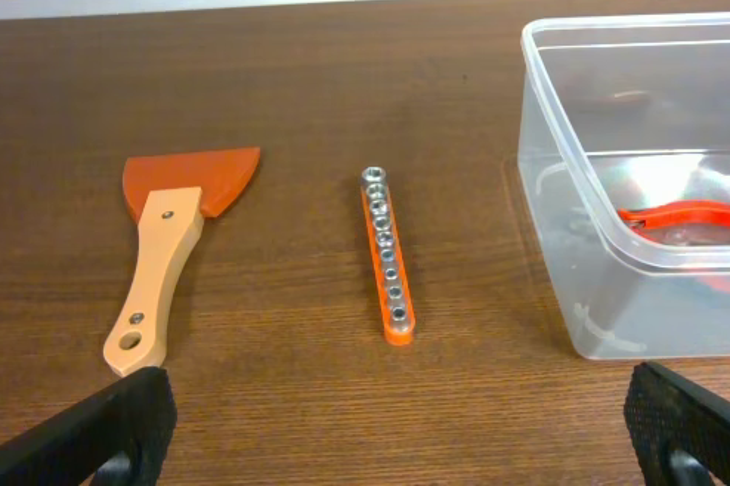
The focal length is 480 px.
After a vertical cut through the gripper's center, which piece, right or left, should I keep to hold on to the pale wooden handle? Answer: left
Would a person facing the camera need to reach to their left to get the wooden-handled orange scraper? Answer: no
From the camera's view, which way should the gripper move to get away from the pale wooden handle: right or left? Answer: right
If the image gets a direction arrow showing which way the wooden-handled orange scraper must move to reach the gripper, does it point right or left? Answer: right
